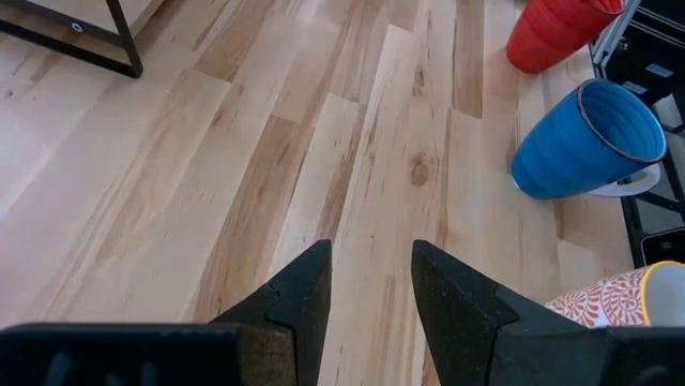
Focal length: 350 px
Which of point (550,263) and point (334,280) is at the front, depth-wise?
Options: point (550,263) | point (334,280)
point (334,280)

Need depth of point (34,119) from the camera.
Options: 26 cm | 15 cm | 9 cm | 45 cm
26 cm

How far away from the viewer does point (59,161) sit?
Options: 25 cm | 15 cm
25 cm

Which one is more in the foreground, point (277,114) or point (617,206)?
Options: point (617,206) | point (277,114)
point (277,114)

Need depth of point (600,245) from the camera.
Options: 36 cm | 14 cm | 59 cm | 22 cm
36 cm

